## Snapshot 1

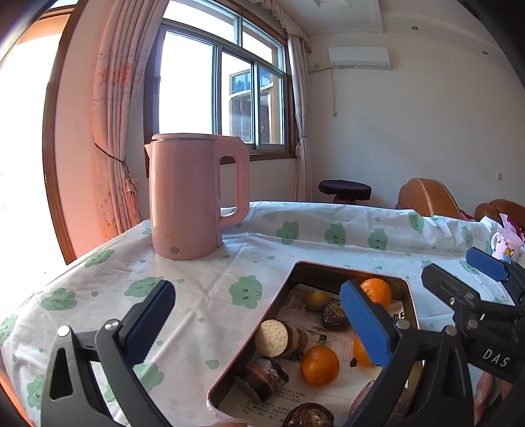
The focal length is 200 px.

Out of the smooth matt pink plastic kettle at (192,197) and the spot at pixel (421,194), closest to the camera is the smooth matt pink plastic kettle at (192,197).
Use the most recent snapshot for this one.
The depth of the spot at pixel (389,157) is 193.5 cm.
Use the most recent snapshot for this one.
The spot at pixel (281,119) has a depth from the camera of 208.9 cm.
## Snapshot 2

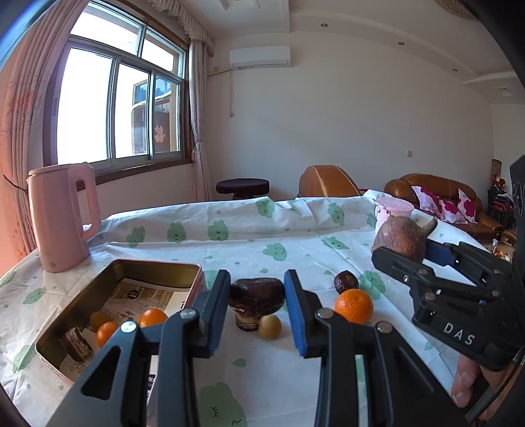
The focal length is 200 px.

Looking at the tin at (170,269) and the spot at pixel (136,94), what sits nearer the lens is the tin at (170,269).
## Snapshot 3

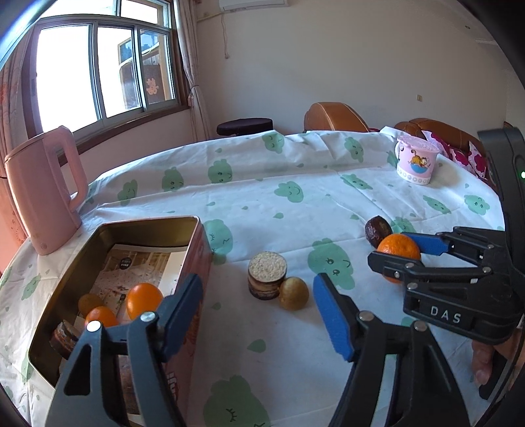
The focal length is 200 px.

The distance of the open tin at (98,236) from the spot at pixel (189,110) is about 226.5 cm.
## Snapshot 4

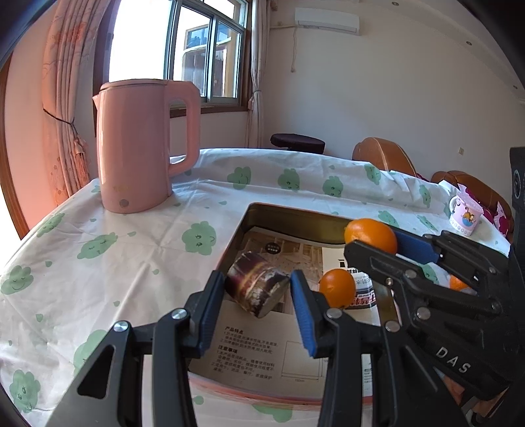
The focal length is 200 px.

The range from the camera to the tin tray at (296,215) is 24.1 cm.
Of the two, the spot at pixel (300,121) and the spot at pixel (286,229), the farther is the spot at pixel (300,121).
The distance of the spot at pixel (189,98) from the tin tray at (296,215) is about 25.0 cm.
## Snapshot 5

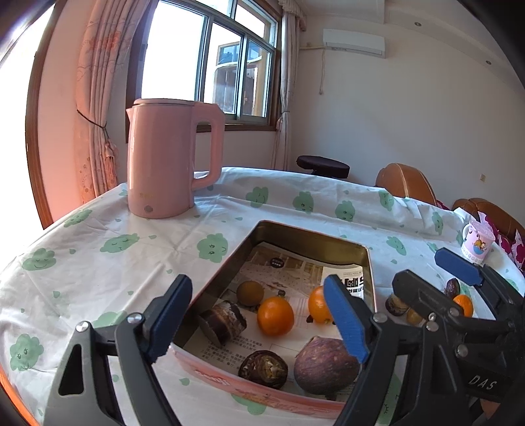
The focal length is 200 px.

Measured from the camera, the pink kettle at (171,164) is 31.7 cm away.
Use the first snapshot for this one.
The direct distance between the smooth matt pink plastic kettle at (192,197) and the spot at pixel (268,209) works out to 17.3 cm.
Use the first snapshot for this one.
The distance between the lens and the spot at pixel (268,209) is 43.1 cm.
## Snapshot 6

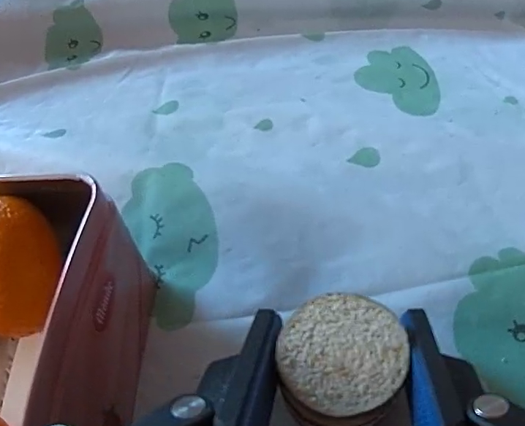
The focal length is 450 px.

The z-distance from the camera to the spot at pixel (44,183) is 13.0 cm.
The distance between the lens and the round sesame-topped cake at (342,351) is 10.0 cm.
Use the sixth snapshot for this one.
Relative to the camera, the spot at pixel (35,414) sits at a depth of 8.1 cm.
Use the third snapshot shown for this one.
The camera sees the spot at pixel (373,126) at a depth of 201.9 cm.
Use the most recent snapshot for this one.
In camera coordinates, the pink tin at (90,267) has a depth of 11.2 cm.
